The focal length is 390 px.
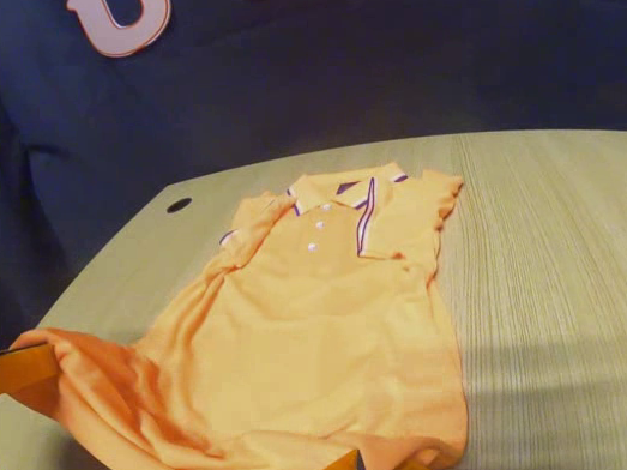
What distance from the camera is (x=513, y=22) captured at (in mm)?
443

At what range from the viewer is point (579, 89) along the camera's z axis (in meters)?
0.482

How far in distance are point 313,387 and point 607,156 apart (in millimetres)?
523

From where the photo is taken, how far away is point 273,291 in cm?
36.6

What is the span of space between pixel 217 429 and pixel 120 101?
2.455ft

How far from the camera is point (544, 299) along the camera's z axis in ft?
0.858

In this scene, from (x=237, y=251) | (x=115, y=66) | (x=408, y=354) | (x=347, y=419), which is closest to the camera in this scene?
(x=347, y=419)

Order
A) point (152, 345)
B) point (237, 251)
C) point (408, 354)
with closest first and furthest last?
point (408, 354) → point (152, 345) → point (237, 251)

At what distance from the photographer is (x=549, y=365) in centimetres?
21.1

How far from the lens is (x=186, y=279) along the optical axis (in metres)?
0.452

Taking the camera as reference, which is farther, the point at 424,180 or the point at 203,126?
the point at 203,126

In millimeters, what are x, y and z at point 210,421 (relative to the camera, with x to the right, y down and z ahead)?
(-84, 156, 256)

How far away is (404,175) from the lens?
496 mm

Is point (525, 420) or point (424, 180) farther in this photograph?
point (424, 180)

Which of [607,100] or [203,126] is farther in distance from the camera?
[203,126]

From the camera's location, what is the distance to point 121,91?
684 mm

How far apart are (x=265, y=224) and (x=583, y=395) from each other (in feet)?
1.279

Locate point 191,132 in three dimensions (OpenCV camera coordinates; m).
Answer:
(-0.251, -0.243, 0.740)

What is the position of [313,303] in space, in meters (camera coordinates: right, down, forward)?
(0.000, 0.068, 0.335)

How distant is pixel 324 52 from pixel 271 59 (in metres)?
0.090

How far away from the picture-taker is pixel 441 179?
1.504ft

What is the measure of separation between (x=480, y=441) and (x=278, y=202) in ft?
1.335

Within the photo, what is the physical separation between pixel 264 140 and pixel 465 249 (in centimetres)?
50.2
